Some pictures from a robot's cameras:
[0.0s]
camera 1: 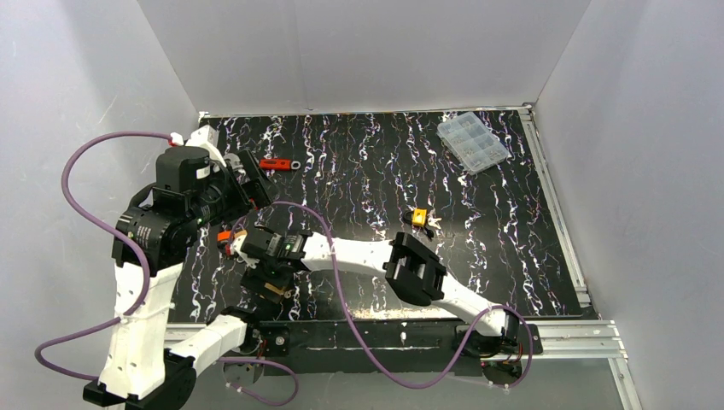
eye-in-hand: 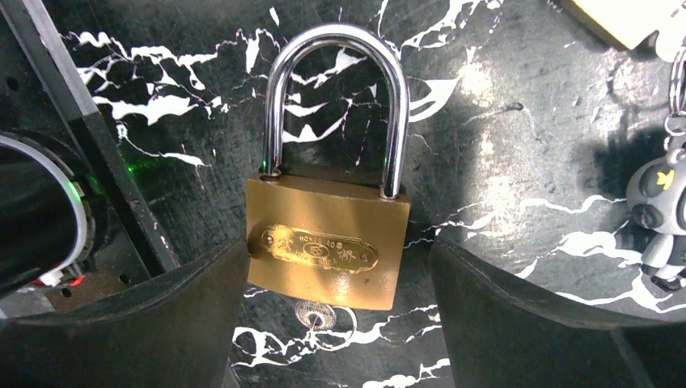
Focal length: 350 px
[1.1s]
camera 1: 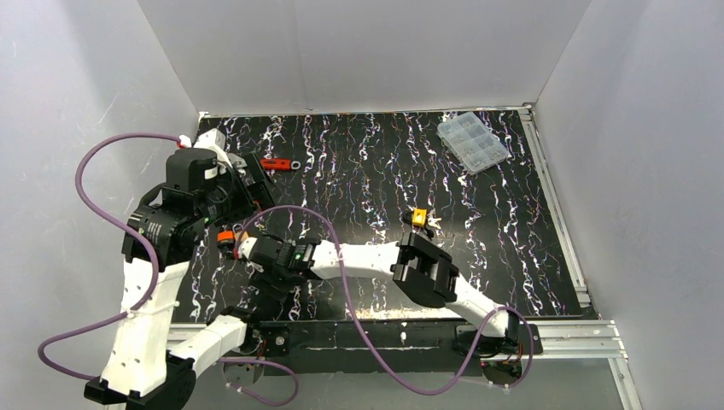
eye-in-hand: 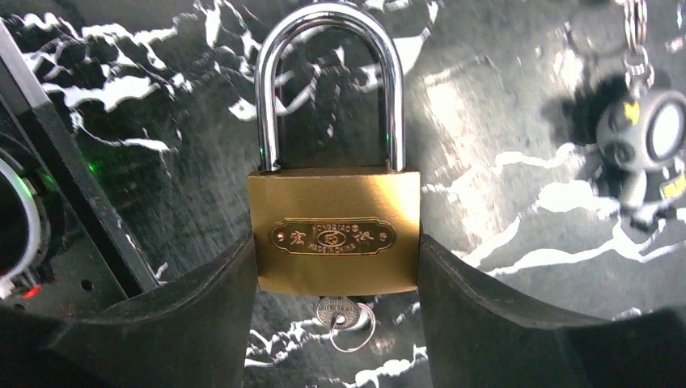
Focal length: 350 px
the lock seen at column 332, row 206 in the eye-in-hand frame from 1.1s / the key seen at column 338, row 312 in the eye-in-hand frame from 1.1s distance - 6.1 cm
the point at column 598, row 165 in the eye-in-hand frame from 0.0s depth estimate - 13.1 cm
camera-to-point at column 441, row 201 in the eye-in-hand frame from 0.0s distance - 14.5 cm
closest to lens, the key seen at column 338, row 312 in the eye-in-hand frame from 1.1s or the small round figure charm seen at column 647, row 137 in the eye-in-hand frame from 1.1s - the small round figure charm
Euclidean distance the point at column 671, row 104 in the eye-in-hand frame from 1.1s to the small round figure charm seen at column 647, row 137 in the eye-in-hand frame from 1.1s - 1.3 cm
